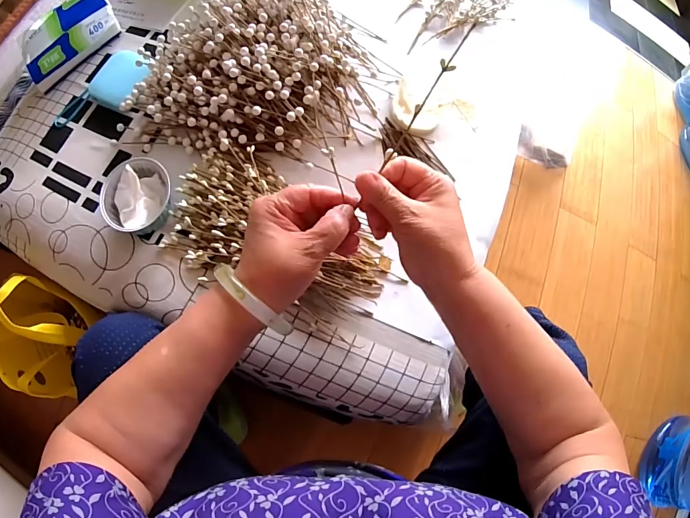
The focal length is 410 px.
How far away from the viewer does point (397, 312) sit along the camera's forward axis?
428 mm

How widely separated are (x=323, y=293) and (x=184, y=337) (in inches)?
6.18

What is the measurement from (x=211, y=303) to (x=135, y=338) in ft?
0.356

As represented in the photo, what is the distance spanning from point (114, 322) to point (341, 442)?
1.832ft

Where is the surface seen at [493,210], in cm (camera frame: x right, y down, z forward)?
(18.2, -5.8, 48.1)

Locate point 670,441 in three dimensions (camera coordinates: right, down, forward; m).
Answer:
(0.809, 0.490, 0.719)

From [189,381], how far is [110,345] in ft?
0.331

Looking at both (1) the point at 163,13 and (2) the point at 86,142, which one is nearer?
(2) the point at 86,142

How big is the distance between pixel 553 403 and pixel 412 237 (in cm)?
18.1

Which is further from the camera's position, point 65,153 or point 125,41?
point 125,41

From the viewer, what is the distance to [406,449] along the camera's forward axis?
755mm

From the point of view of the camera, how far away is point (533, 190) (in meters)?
0.941

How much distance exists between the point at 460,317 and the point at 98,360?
0.316 m

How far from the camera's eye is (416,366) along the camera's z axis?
418 millimetres

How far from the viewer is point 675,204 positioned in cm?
103.3

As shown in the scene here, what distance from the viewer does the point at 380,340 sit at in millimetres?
415

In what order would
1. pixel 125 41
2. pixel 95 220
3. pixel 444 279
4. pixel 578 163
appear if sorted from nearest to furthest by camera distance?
pixel 444 279, pixel 95 220, pixel 125 41, pixel 578 163

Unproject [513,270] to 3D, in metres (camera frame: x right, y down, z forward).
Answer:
(0.388, 0.030, 0.896)

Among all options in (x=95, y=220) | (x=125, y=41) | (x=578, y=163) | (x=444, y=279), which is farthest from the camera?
(x=578, y=163)

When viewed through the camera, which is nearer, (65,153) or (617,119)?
(65,153)

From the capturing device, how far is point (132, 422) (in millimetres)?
261

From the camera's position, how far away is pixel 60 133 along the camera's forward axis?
1.407ft

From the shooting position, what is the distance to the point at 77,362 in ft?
1.028
